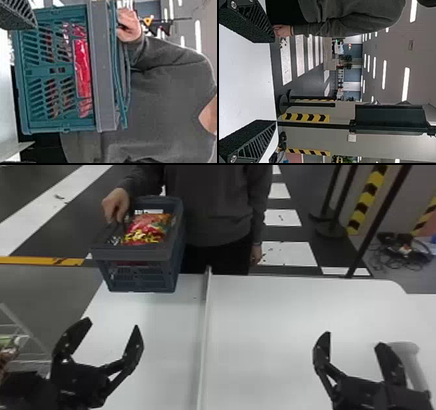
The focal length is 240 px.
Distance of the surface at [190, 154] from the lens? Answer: 75.9 centimeters
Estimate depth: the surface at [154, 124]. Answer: 74.6 centimeters
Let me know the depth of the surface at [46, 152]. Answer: 79.8 centimeters
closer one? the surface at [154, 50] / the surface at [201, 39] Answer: The surface at [154, 50]
